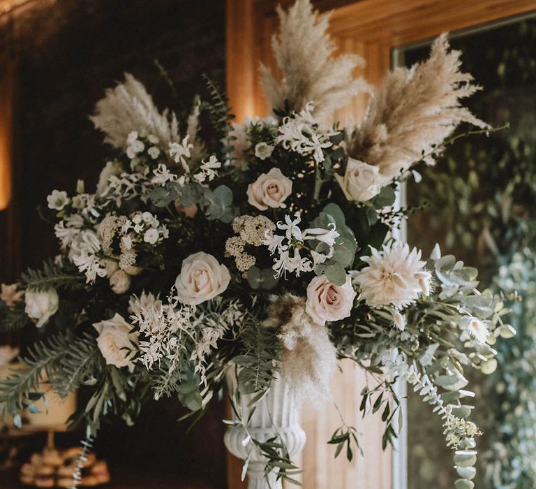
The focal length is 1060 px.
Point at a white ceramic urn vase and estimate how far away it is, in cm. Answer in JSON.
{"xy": [265, 429], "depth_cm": 174.9}
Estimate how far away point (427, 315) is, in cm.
171.0
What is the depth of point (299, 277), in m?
1.67
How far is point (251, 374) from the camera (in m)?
1.58
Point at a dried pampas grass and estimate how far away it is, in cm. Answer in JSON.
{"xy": [414, 112], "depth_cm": 170.5}
